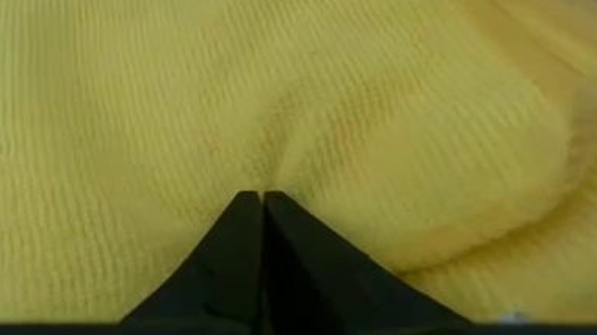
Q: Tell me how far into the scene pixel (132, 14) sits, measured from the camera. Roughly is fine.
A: 13 centimeters
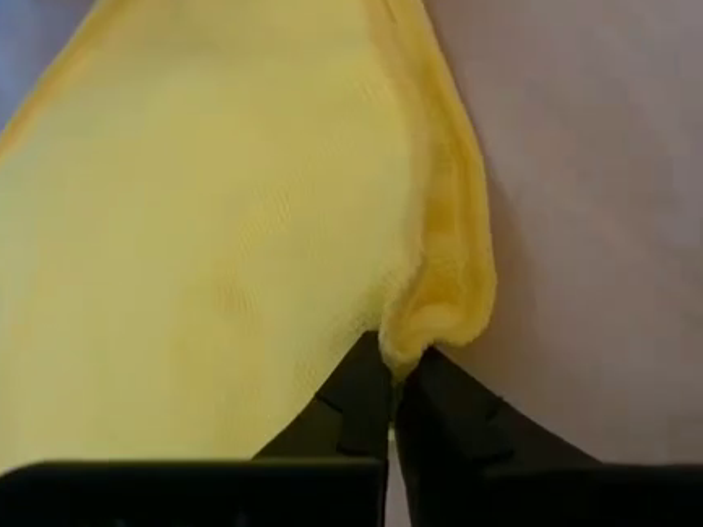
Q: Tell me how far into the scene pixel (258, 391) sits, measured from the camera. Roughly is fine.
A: 15 centimeters
